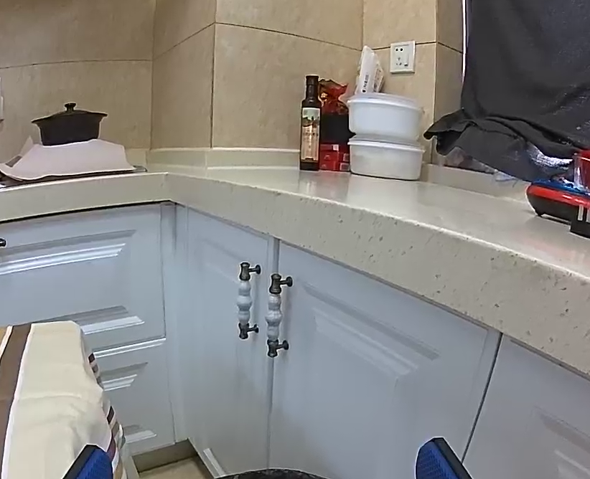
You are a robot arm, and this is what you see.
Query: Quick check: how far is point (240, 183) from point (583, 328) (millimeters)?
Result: 477 mm
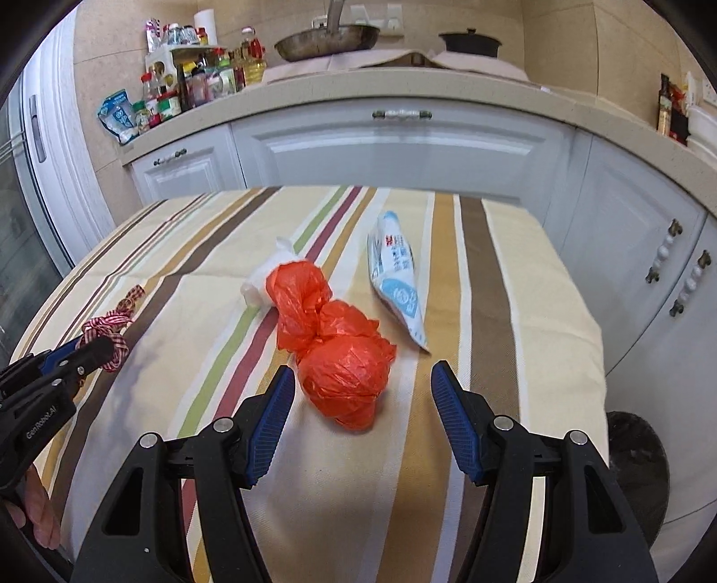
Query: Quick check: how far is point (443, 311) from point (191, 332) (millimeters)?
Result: 188 mm
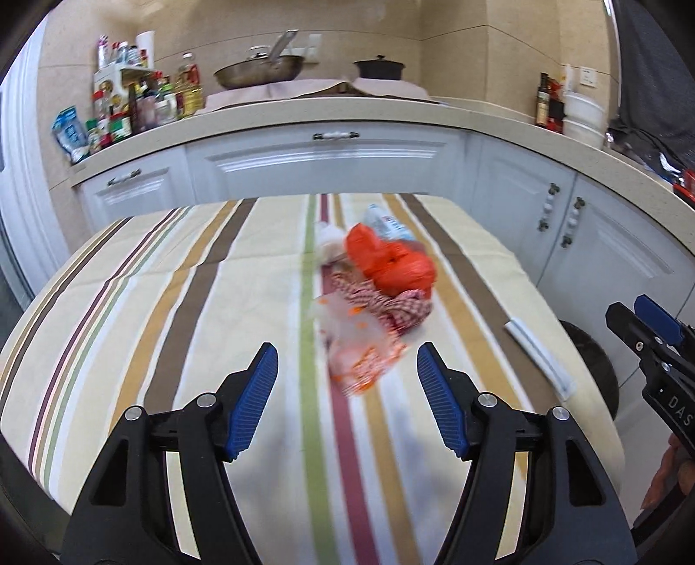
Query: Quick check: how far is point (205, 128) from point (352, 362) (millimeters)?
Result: 641 mm
